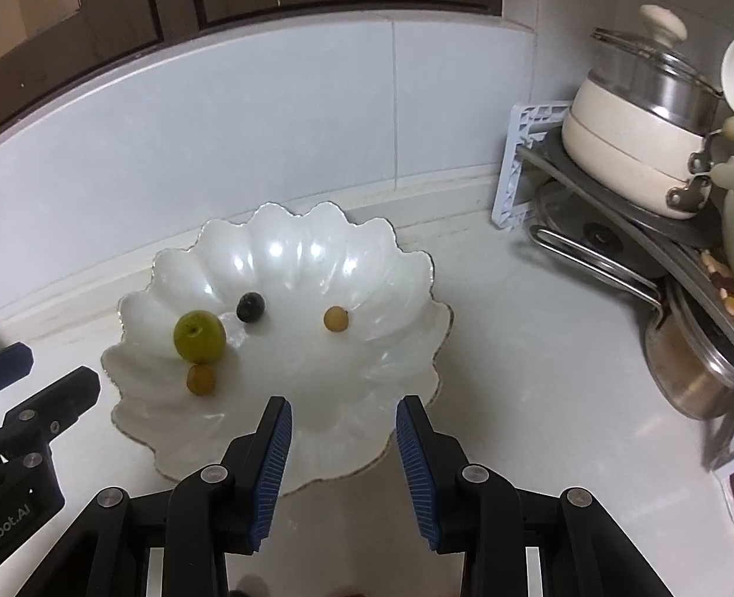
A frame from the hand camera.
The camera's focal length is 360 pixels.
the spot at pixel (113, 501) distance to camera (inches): 2.2
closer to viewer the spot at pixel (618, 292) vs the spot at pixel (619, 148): spot at pixel (619, 148)
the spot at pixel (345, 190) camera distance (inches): 15.6
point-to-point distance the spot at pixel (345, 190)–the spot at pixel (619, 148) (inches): 11.4
